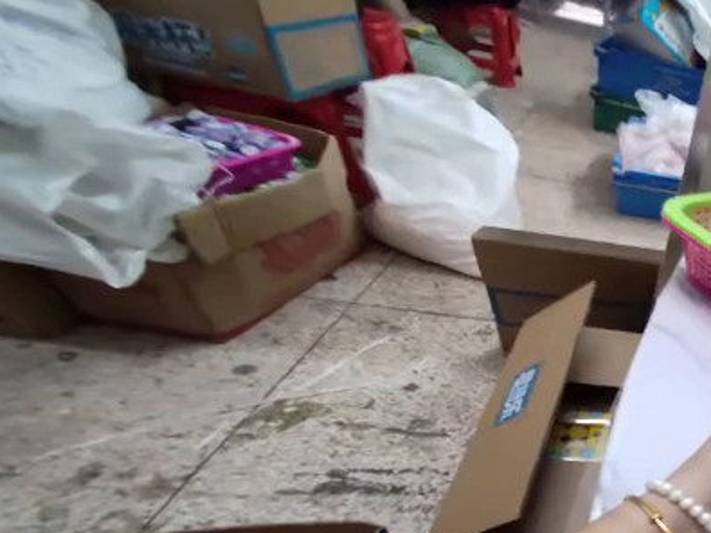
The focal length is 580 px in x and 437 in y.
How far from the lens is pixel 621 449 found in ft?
1.173

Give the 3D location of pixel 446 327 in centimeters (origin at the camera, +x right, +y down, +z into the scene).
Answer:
(16.1, 17.2, 156.7)

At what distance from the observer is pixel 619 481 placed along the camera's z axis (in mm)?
333

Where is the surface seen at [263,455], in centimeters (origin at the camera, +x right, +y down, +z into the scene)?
(-18.3, 46.5, 133.3)

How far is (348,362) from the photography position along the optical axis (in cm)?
150.9

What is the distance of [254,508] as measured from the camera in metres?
1.233

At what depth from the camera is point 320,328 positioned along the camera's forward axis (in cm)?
165.3

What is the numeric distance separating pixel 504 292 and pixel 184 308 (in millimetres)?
709

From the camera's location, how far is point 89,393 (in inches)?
63.29

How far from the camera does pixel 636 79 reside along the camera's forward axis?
2.310 m

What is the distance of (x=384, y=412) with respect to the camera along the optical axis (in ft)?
4.404

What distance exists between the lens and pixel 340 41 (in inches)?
70.07

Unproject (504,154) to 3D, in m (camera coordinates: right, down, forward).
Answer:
(0.346, -0.414, 1.776)

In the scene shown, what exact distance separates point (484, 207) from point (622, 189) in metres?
0.495

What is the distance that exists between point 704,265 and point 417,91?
152.4 cm
